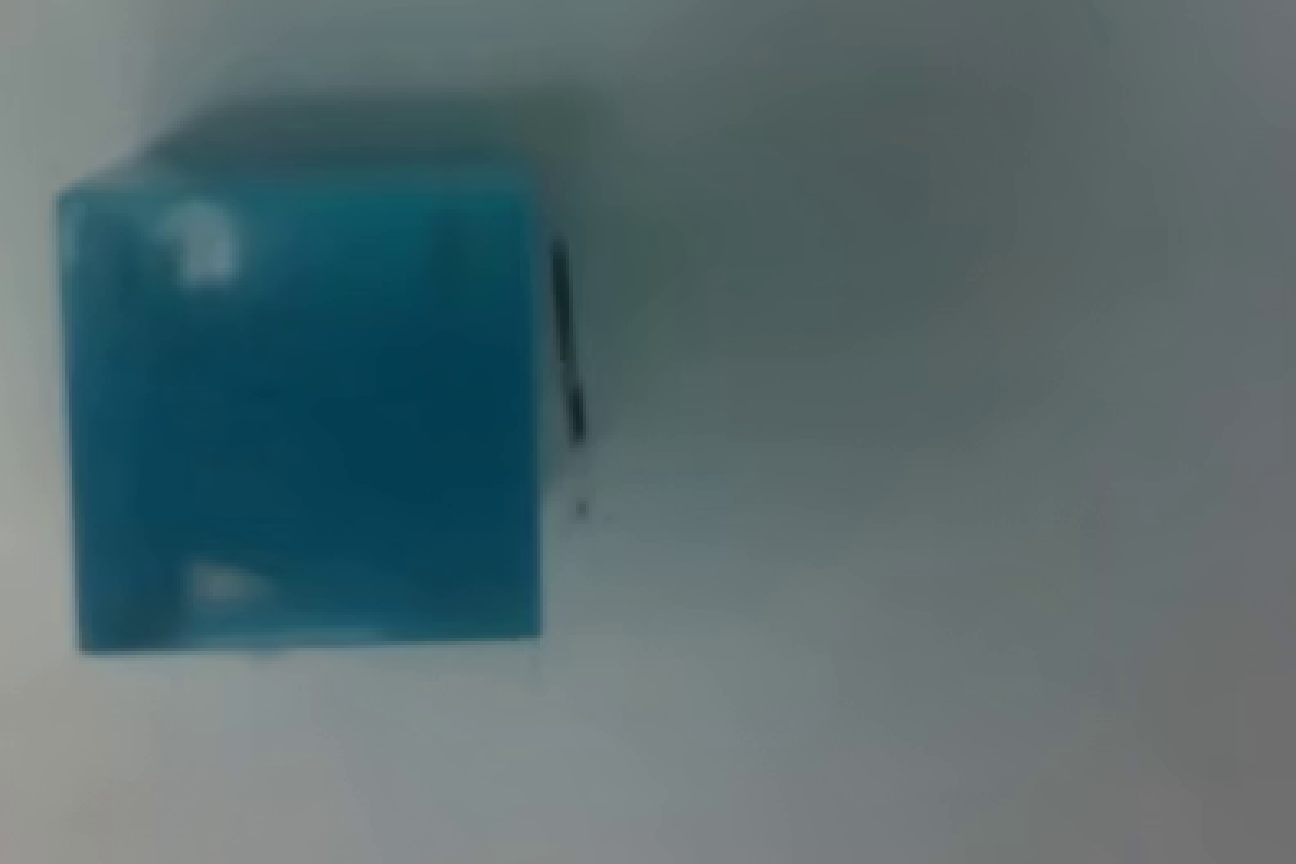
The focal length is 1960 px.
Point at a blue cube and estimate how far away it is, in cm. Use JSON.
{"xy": [306, 417], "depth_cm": 16.1}
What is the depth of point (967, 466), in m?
0.20
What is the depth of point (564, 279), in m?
0.20
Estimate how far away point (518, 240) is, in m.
0.16
